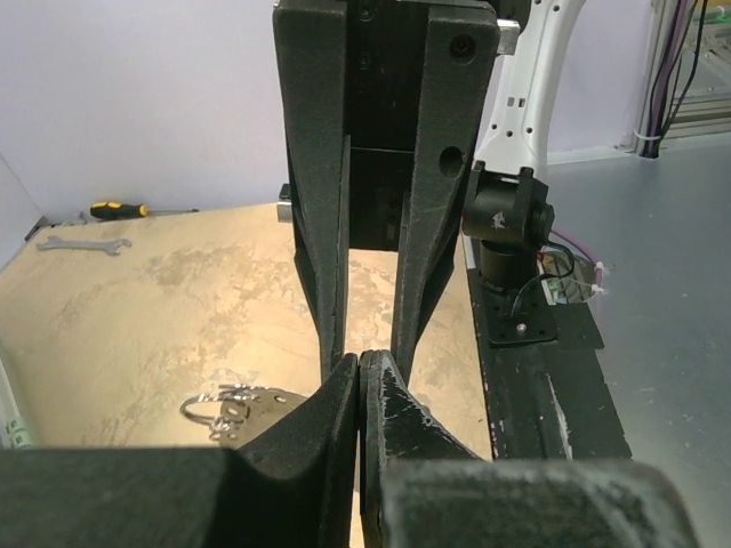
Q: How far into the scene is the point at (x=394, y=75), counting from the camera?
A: 16 cm
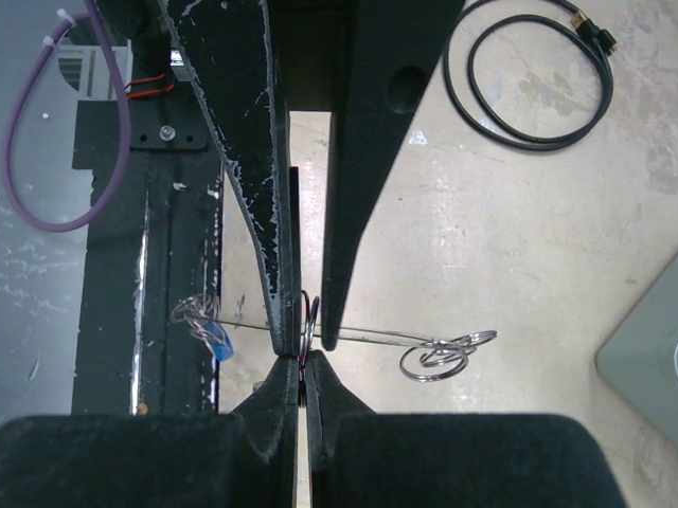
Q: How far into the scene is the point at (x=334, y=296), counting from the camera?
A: 12 cm
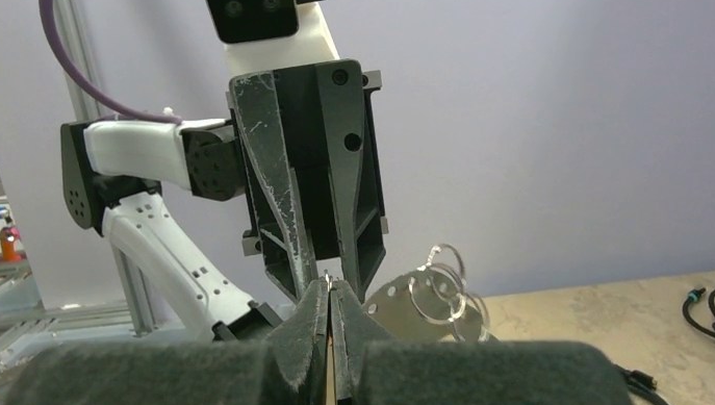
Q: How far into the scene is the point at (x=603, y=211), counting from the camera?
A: 73 cm
